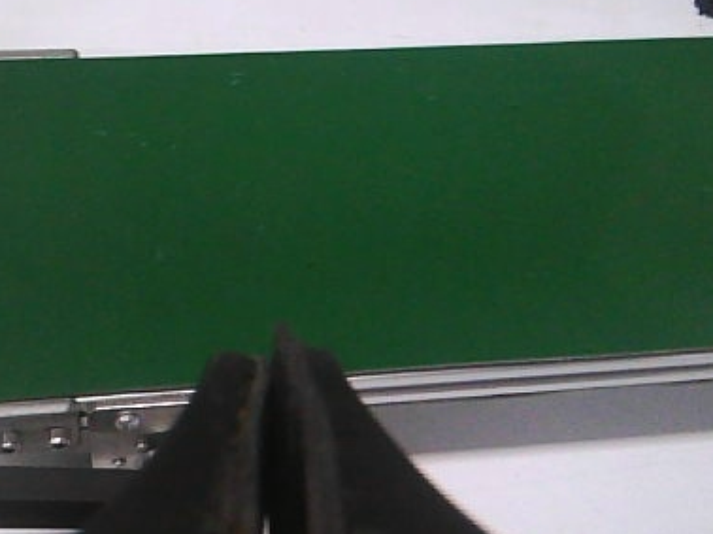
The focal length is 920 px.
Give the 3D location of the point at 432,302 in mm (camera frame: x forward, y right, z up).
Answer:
(323, 26, -12)

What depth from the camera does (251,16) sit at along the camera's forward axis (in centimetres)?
48.7

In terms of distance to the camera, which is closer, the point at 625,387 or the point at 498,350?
the point at 498,350

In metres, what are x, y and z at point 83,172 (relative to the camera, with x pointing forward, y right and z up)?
(0.332, -0.100, 0.034)

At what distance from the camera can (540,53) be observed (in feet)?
1.311

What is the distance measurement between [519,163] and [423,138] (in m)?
0.038

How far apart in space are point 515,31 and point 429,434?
25.3 cm

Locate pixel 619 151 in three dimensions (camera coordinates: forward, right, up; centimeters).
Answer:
(37.5, 10.3, 4.6)

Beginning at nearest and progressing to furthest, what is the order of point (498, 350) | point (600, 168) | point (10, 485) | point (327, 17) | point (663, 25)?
point (10, 485), point (498, 350), point (600, 168), point (327, 17), point (663, 25)

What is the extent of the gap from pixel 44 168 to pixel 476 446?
0.196 metres

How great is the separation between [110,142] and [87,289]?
0.214ft

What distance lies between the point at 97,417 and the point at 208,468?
0.211 metres

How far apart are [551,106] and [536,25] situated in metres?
0.148

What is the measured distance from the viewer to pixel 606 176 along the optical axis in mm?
367

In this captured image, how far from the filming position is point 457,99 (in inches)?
14.91

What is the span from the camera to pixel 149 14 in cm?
47.8

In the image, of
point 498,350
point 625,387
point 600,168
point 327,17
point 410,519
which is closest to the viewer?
point 410,519

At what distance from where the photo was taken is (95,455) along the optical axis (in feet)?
0.974

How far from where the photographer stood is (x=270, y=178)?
1.125 ft

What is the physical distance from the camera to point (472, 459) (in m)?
0.371

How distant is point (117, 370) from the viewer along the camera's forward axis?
0.291 m

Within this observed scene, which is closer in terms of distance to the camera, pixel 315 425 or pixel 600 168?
pixel 315 425

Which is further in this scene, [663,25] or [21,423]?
[663,25]
